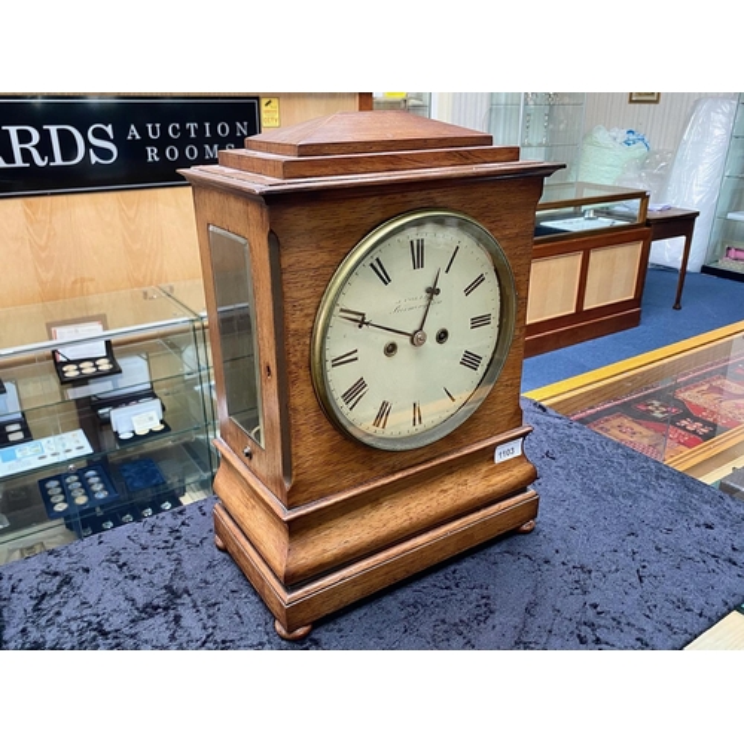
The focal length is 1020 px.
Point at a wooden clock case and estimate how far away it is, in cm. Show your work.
Pixel: (302, 460)
Endpoints: (347, 603), (365, 112)
Size in pixels = √((365 − 347)² + (603 − 112)²) = 491 px
True size ≈ 40.8 cm
Depth = focal length × true size / size in pixels = 1020 × 40.8 / 491 = 84.8 cm
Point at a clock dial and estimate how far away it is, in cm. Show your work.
Pixel: (414, 329)
Endpoints: (360, 439), (465, 216)
Size in pixels = √((465 − 360)² + (439 − 216)²) = 246 px
True size ≈ 20.6 cm
Depth = focal length × true size / size in pixels = 1020 × 20.6 / 246 = 85.4 cm
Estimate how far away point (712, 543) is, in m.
0.956
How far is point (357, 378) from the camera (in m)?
0.839
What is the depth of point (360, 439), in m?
0.851
